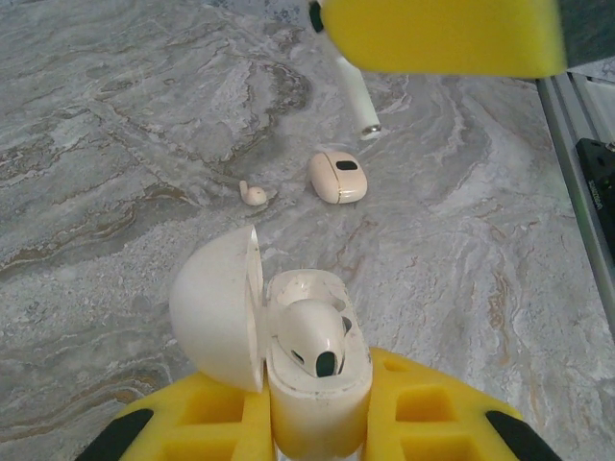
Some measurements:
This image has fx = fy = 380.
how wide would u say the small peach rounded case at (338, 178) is roughly 4.7 cm
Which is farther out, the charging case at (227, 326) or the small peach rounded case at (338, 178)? the small peach rounded case
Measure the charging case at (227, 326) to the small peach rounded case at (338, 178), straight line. roughly 25.9 cm
